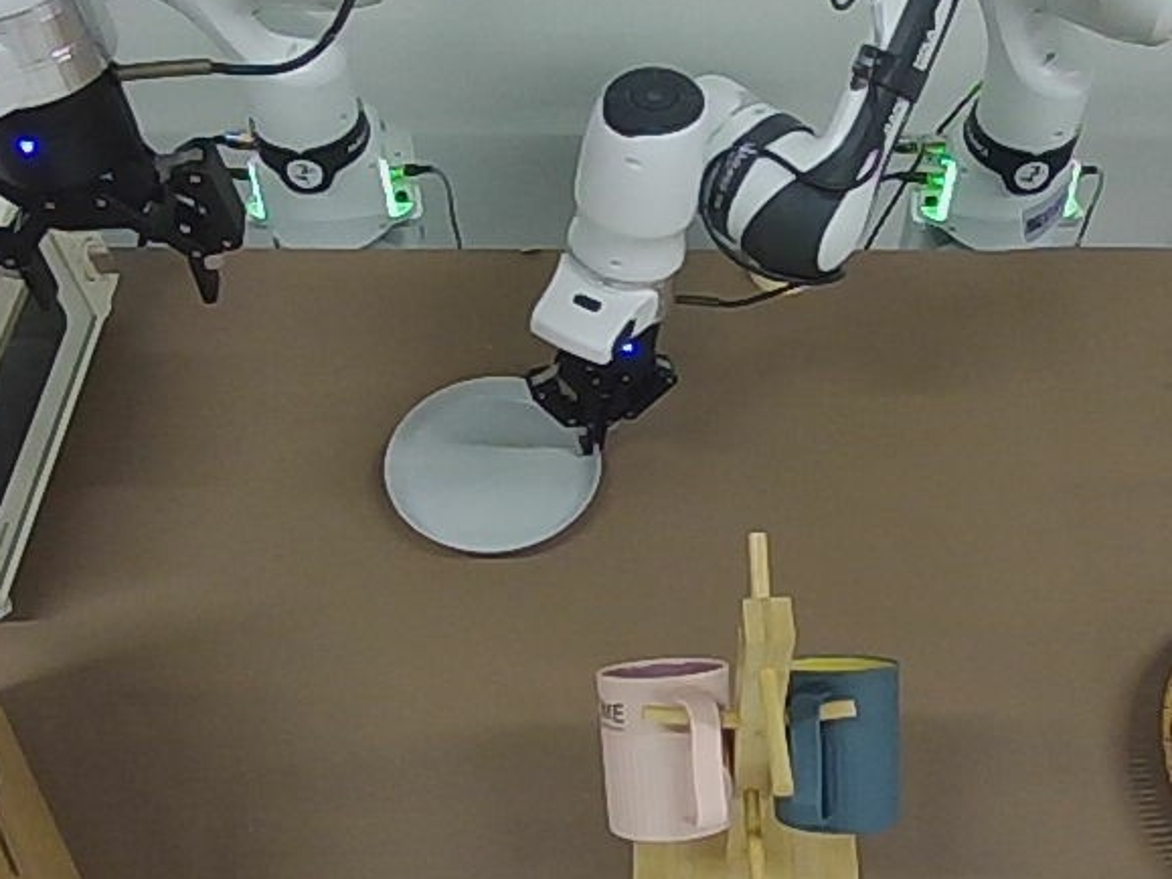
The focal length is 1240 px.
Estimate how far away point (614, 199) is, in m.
0.853
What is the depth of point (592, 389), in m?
1.017
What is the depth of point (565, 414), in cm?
104.0
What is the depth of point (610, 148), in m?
0.831
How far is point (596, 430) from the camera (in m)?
1.077
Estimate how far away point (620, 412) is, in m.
1.068
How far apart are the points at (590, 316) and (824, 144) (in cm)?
20.6
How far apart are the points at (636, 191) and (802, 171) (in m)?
0.119
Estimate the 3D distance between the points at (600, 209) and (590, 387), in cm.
19.0
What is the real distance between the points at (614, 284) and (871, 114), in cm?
21.7
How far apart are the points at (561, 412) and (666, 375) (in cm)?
9.4
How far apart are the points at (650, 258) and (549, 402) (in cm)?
18.1
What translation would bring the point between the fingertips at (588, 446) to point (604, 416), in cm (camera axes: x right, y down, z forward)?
1.7, -2.5, -4.3
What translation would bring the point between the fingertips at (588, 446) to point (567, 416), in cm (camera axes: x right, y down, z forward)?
-1.2, -2.4, -5.9
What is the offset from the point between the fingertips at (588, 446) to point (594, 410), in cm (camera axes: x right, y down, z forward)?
1.0, -2.9, -6.2
